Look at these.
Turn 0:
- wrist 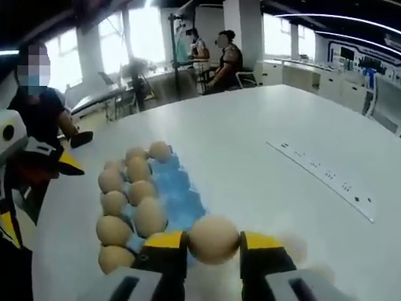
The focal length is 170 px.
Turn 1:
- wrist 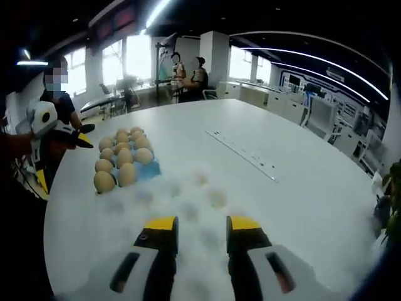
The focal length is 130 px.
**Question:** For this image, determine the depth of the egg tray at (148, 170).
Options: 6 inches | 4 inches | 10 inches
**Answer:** 10 inches

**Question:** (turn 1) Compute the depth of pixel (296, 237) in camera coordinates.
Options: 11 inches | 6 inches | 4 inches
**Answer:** 6 inches

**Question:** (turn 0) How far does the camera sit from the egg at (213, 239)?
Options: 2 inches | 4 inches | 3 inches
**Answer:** 4 inches

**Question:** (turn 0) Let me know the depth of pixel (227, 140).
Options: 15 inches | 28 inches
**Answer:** 15 inches

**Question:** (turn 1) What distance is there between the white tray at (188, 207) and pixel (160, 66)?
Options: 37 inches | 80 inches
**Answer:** 80 inches

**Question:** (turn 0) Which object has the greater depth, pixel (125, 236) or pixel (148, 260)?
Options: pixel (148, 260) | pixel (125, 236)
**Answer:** pixel (125, 236)

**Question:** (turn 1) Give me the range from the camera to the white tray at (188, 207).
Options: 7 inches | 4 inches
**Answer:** 7 inches

